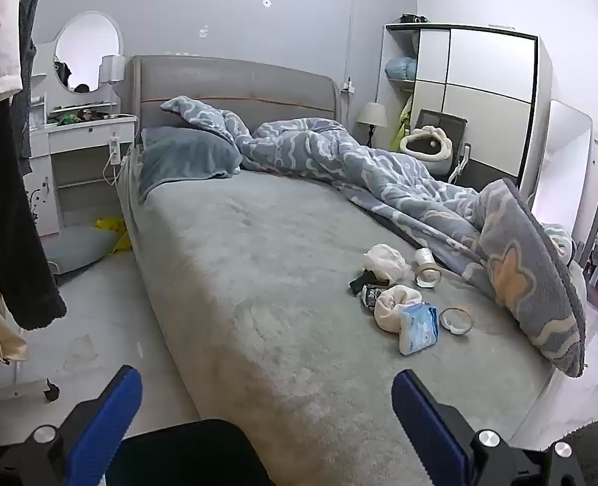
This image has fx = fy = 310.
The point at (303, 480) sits 0.27 m from the camera.
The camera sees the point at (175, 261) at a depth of 0.66 m.
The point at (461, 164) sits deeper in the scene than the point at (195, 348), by 1.59 m.
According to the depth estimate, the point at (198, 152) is 1.16 m from the camera.
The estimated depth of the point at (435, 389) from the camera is 0.31 m.
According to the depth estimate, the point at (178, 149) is 1.13 m from the camera.
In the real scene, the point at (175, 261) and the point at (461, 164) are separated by 2.21 m, point to point.
